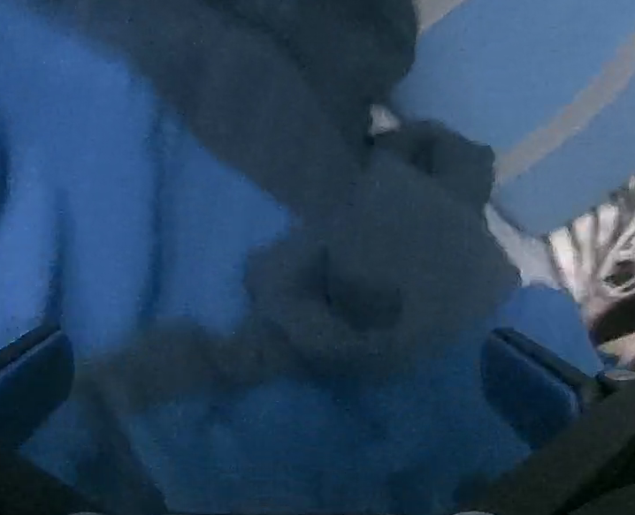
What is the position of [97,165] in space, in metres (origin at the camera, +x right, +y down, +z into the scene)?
(-0.076, -0.031, 0.216)

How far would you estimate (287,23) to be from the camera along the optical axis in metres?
0.326

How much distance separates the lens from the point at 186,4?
26.8cm

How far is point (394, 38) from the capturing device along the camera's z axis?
36.7cm

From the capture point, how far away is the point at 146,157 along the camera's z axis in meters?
0.234

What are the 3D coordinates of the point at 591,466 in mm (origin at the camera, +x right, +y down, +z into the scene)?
(35, 27, 75)

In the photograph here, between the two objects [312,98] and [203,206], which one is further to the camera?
[312,98]

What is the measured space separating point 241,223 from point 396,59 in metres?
0.163

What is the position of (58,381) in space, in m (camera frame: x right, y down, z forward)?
(-0.051, 0.026, 0.121)

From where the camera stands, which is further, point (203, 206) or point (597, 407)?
point (203, 206)

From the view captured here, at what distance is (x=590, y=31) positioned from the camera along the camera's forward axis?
49.8cm

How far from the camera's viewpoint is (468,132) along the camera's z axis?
0.536 metres

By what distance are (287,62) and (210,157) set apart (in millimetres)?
81

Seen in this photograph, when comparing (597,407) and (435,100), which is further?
(435,100)

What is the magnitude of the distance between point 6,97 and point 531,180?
513mm

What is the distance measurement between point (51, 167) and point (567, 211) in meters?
0.570

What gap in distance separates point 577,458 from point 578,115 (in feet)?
1.791

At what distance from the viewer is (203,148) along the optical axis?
0.272 meters

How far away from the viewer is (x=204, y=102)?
0.880 ft

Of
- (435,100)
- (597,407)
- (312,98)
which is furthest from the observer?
(435,100)

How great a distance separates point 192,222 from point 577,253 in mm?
557

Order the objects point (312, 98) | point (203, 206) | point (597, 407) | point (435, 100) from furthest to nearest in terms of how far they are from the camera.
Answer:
1. point (435, 100)
2. point (312, 98)
3. point (203, 206)
4. point (597, 407)

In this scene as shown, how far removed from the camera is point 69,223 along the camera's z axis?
205 millimetres
